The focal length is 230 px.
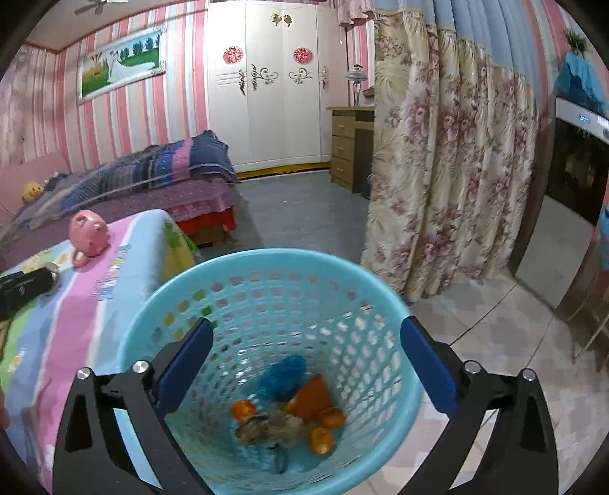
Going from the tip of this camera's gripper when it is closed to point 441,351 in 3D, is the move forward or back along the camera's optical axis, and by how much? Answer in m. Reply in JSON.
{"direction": "back", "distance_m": 0.055}

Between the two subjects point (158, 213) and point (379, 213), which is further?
point (379, 213)

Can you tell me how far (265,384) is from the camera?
1.035 feet

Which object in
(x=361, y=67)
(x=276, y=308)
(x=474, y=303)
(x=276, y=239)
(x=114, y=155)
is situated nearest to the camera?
(x=276, y=308)

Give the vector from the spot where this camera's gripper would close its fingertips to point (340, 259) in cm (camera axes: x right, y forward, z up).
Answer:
(3.6, 11.6, 2.6)

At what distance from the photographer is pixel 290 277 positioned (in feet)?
0.893

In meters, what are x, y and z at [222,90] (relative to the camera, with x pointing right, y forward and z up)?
(-0.829, 1.834, 1.580)

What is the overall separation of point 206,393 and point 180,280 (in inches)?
6.29

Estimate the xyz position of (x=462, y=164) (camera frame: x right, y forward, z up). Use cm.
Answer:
(45.4, 53.6, 24.7)

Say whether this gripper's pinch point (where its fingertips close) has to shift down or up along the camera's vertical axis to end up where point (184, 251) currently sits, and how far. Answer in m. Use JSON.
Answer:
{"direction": "up", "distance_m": 0.034}

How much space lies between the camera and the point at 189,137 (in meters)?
2.429

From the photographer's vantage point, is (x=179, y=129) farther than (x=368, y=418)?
Yes

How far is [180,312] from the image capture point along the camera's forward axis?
0.218m

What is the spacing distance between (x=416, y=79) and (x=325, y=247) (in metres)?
0.946

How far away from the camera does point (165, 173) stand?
0.901 meters

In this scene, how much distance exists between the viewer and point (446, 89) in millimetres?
415

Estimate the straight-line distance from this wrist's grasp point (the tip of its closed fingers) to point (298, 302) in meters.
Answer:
0.159

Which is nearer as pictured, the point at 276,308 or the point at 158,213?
the point at 276,308

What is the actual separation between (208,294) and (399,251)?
53.2 cm

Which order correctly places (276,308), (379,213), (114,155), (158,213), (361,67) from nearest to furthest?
(276,308)
(158,213)
(379,213)
(361,67)
(114,155)

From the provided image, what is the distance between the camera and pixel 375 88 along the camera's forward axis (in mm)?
459

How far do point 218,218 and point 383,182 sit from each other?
0.840 metres

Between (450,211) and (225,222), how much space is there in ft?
3.248

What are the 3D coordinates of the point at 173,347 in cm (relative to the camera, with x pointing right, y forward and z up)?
(-5.2, 7.6, -3.9)

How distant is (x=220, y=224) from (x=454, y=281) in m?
1.120

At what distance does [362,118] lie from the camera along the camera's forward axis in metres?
1.542

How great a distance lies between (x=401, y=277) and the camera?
680mm
